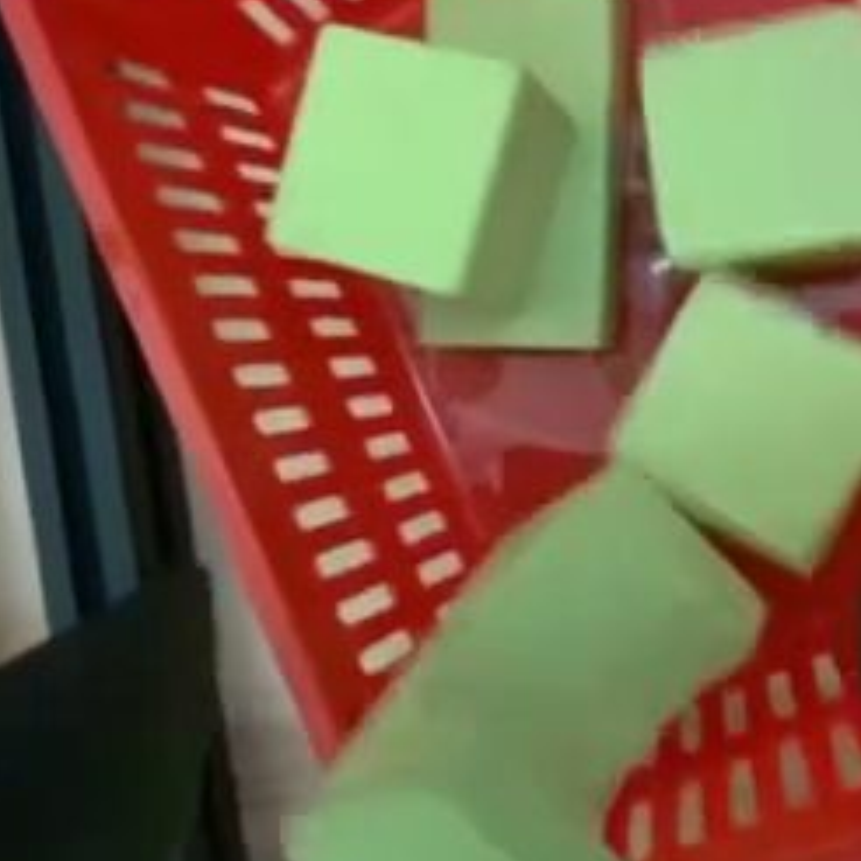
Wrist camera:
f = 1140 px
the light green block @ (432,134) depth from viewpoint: 5.6 inches
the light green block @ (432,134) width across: 1.3 inches
